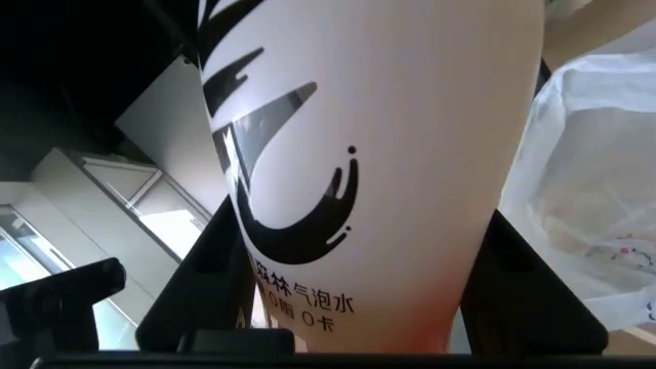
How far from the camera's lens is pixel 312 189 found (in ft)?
0.205

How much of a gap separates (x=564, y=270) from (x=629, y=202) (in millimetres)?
110

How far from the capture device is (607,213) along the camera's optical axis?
0.383 metres

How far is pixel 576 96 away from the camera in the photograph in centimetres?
38.8

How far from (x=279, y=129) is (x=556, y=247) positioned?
44.7 centimetres

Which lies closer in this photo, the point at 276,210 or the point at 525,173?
the point at 276,210

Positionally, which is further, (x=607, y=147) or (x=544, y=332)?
(x=607, y=147)

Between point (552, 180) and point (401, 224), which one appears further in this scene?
point (552, 180)

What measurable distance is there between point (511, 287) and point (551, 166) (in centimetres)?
45.3

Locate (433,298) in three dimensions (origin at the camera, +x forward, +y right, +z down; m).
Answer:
(0.076, 0.024, 0.026)

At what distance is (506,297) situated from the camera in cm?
7.1

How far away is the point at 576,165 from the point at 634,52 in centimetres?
16.3

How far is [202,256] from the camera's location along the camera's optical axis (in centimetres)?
8.4

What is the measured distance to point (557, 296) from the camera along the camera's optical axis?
0.072 m

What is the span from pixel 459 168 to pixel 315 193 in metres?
0.027

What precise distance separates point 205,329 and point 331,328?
0.029m

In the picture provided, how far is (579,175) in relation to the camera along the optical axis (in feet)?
1.451

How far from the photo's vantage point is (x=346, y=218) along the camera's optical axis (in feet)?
0.208

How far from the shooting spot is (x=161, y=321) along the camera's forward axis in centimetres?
6.7

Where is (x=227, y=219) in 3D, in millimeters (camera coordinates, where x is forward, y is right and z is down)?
(95, -28, 10)

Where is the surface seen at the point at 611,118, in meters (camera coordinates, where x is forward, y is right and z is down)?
(0.413, 0.354, -0.083)
